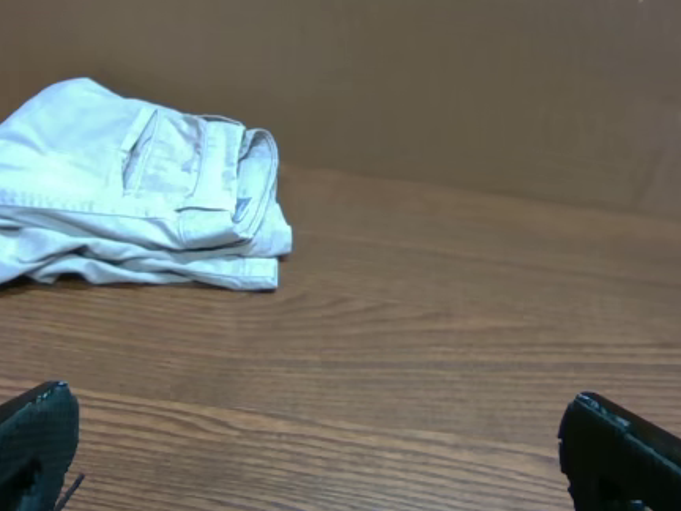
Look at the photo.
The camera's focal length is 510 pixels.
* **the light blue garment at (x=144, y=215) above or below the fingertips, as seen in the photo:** above
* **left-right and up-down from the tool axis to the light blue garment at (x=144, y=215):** 5.3 in to the left, then 3.4 in down
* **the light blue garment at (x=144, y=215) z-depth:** 15.2 in
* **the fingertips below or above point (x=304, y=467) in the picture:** above
